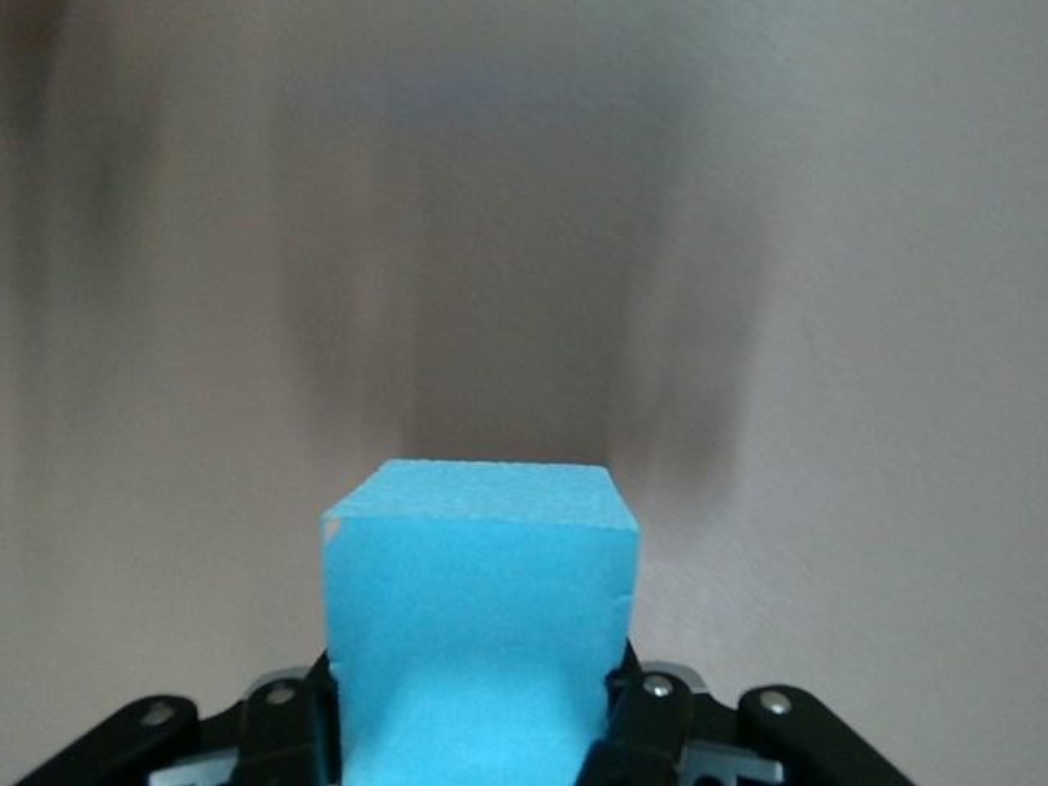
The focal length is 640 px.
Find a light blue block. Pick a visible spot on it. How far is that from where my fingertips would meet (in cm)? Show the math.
Where the fingertips would meet: at (486, 626), depth ≈ 16.4 cm
Light blue block: at (478, 580), depth ≈ 11.4 cm
Ahead = object depth − fingertip depth = 11.4 − 16.4 = -5.0 cm
Right of the fingertips ≈ 0.2 cm
Down from the fingertips ≈ -2.7 cm
Total distance = √(ahead² + right² + down²) = √((-5.0)² + 0.2² + (-2.7)²) = 5.7 cm
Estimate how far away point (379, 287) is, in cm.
19.5
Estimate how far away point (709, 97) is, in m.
0.176
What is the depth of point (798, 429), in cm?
18.3
